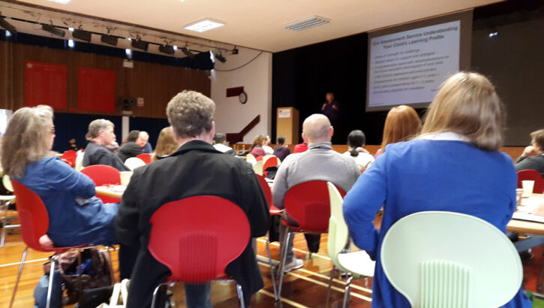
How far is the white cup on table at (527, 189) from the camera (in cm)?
255.1
